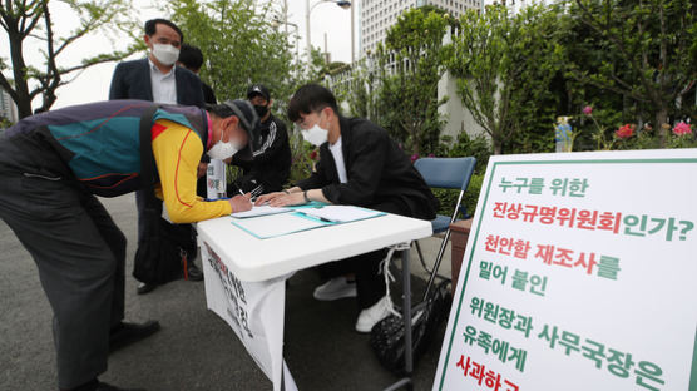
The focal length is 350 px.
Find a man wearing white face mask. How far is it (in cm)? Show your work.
Position in the image: (159, 89)
Endpoints: (154, 19), (154, 287)
Apparent size = 287 − 19 = 268 px
True size ≈ 169.0 cm
Depth = focal length × true size ÷ apparent size = 350 × 169.0 ÷ 268 = 220.7 cm
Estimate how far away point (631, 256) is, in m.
0.997
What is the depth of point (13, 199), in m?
1.229
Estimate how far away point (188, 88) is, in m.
2.376
